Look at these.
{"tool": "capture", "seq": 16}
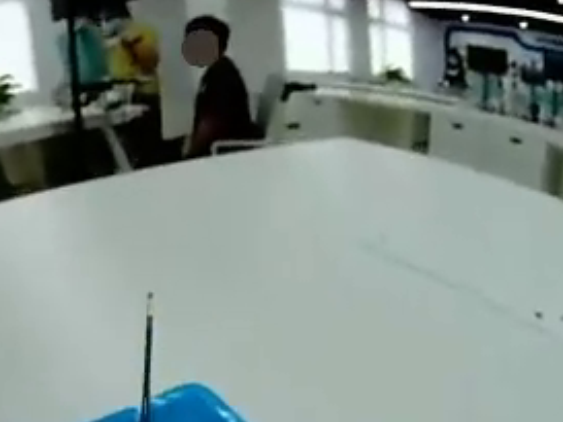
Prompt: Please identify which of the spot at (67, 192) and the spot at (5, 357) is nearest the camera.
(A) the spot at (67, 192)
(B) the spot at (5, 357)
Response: B

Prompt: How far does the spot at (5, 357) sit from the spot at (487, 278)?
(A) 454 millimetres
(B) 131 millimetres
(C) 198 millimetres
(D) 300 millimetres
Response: A

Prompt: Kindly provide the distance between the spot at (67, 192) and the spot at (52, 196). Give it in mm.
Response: 26 millimetres

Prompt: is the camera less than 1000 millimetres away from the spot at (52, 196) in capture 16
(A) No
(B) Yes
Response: B

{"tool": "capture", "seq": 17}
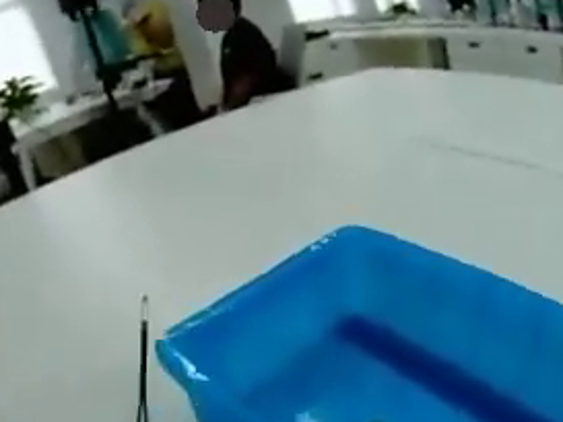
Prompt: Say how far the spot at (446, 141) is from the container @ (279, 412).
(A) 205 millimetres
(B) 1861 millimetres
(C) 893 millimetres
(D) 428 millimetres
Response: D

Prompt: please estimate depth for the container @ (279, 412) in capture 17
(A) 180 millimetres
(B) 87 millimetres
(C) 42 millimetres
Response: A

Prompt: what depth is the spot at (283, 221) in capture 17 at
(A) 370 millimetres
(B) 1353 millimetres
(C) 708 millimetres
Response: A

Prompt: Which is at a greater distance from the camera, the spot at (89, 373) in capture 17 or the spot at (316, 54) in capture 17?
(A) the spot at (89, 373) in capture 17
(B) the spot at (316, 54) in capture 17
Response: B

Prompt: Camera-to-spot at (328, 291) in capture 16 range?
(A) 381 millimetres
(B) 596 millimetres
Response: A

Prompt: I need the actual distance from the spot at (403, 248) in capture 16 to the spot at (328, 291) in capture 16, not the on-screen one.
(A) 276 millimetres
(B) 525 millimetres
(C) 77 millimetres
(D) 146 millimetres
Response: D

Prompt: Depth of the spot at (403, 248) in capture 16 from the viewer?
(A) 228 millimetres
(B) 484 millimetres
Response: B

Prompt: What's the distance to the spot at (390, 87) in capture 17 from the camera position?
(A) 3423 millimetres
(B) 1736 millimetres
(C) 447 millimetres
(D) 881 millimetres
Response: D

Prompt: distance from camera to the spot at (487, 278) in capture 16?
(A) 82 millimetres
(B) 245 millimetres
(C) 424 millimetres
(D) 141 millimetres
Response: C

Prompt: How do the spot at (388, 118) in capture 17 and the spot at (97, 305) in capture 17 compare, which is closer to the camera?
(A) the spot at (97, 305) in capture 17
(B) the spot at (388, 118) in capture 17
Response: A

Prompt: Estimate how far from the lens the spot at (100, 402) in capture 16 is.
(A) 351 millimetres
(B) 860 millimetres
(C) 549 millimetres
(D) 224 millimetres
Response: D

